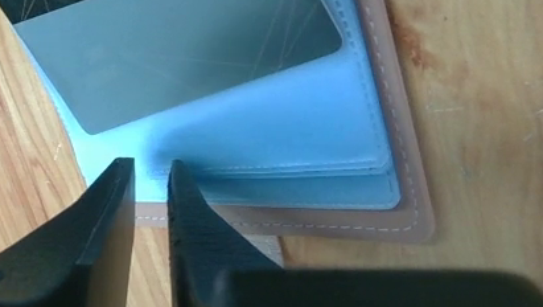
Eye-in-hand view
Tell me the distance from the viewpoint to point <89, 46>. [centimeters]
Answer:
That's 13.5 cm.
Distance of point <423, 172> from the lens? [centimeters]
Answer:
Roughly 12.7 cm from the viewpoint.
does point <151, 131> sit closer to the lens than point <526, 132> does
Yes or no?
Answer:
no
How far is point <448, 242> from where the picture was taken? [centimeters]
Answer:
Roughly 13.2 cm from the viewpoint.
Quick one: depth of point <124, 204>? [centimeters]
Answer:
Maybe 12.2 cm.
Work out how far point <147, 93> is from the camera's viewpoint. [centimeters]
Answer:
13.9 cm or so.
